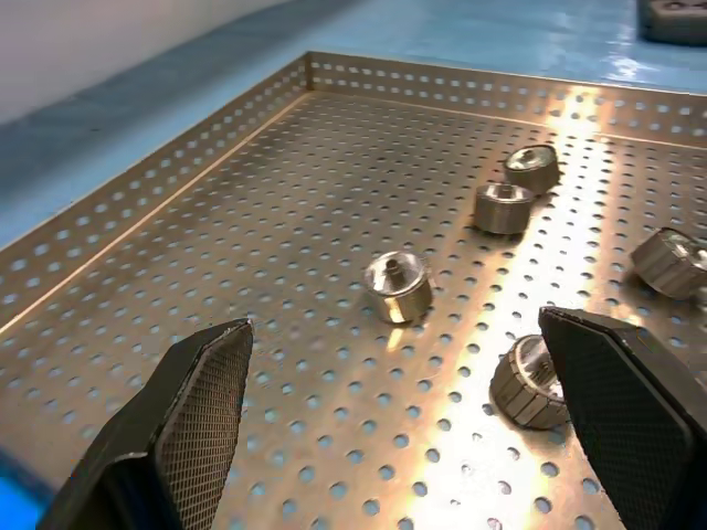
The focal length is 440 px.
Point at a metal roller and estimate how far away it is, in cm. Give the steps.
Location: (502, 212)
Endpoints: (475, 206), (531, 211)
Size in pixels = sqrt((531 - 475)^2 + (211 - 206)^2) = 56 px
True size: about 3.4 cm
Depth = focal length * true size / size in pixels = 440 * 3.4 / 56 = 26.7 cm
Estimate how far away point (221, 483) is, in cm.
8.1
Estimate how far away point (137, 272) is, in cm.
27.3
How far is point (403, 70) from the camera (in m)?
0.397
